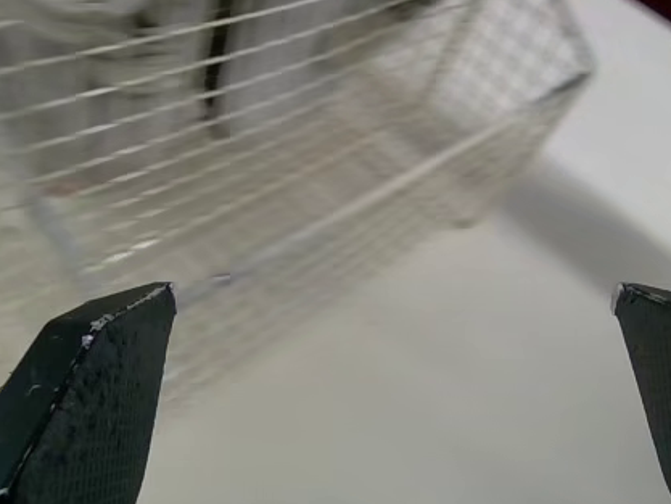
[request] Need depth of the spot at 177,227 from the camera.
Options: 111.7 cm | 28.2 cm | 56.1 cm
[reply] 28.2 cm
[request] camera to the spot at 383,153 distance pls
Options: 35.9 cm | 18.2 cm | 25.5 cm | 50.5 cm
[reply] 35.9 cm
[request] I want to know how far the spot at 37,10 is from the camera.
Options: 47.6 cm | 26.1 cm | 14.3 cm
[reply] 14.3 cm
